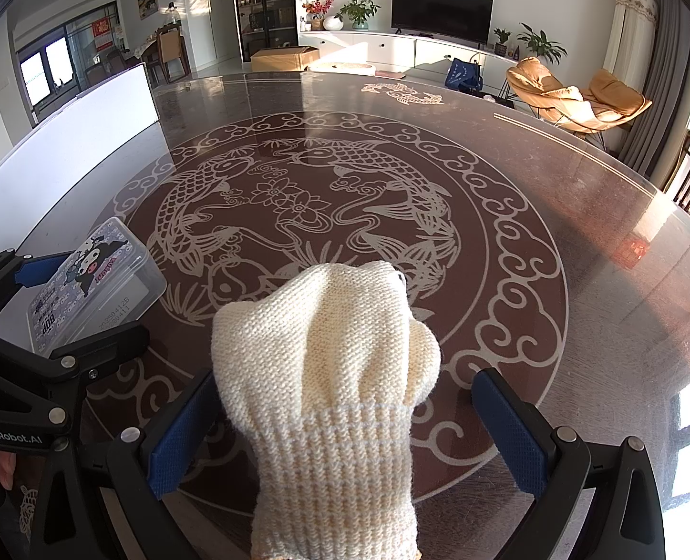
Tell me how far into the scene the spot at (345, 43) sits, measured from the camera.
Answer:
Approximately 213.0 cm.
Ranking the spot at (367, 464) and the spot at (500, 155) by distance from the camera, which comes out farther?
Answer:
Looks like the spot at (500, 155).
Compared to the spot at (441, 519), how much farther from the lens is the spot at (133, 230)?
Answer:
My estimate is 9.8 cm.
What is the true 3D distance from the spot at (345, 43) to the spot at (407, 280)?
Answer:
Around 300.2 cm, point to point.
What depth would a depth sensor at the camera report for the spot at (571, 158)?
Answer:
Approximately 25.1 cm.
